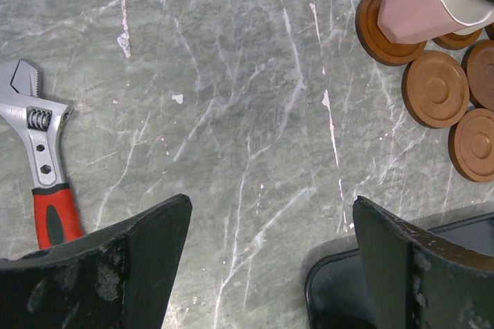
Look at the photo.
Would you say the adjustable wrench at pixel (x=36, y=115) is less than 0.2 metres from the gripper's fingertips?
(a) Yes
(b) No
b
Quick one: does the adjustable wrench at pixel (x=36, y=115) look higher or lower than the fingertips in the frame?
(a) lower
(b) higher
b
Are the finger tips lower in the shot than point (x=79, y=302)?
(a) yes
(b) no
b
